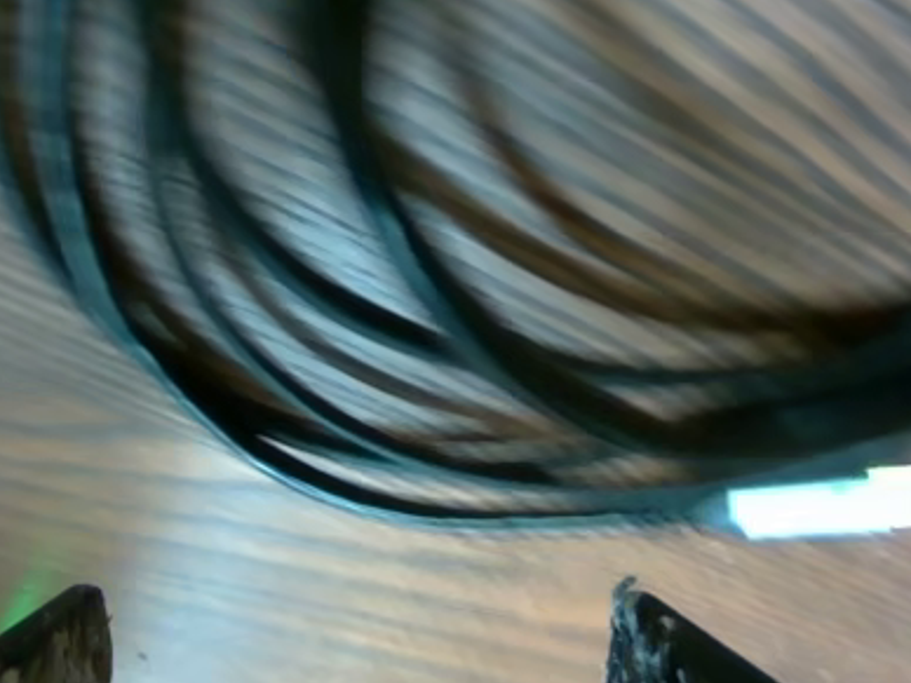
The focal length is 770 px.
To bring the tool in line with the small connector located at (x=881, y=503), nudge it right.
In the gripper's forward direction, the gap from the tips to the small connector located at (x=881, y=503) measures 0.030 metres.
